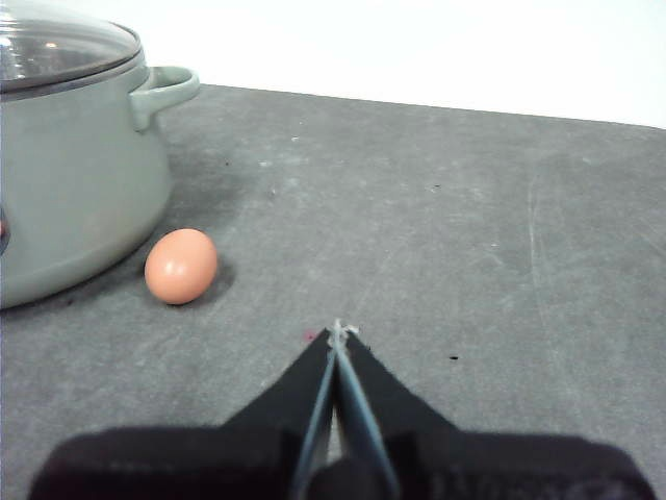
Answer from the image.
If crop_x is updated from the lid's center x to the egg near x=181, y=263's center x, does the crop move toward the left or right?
right
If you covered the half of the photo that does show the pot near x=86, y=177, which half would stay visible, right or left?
right
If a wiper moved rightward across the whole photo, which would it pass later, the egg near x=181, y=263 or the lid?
the egg
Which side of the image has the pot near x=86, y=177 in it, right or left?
left
